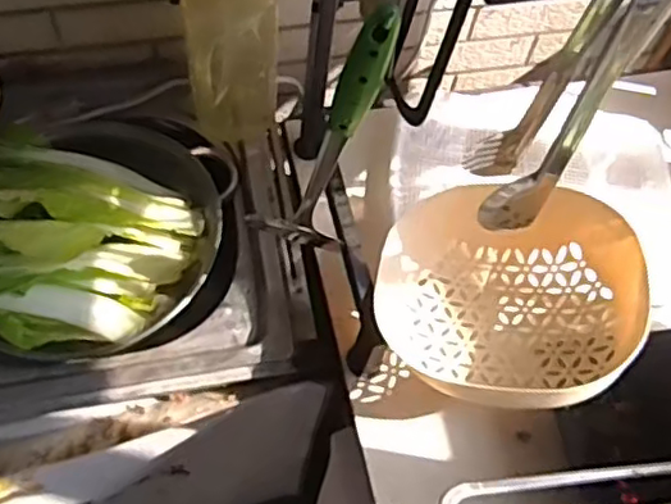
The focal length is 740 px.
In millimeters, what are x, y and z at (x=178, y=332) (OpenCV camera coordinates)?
(-156, 76, 748)

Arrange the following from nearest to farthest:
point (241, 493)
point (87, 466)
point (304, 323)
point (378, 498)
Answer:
point (378, 498), point (304, 323), point (87, 466), point (241, 493)

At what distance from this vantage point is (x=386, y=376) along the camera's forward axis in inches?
28.21

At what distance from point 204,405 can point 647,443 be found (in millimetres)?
400

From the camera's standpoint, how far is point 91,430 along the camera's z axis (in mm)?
759

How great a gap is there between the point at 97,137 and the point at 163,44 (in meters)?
0.135

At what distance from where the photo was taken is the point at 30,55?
0.804m

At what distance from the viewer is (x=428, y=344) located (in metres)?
0.691

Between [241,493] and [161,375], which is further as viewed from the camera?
[241,493]

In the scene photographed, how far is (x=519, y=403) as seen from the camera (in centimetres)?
62.7

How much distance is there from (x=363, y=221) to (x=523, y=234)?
0.535 ft

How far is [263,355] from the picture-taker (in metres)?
0.722

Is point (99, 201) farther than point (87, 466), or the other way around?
point (87, 466)

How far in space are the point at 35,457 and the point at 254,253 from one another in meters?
0.284

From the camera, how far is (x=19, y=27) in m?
0.767

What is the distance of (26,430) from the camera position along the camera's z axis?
0.761 meters

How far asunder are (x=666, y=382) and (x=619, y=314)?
0.063 m

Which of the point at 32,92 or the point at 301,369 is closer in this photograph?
the point at 301,369

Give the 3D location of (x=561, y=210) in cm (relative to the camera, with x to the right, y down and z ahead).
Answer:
(21.8, -4.3, 72.1)

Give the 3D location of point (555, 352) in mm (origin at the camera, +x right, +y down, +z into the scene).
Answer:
(193, 84, 672)

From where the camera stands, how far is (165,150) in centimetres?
80.3

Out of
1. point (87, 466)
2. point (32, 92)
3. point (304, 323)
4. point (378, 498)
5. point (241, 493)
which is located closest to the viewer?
point (378, 498)

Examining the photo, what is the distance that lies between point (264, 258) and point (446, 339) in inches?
7.86
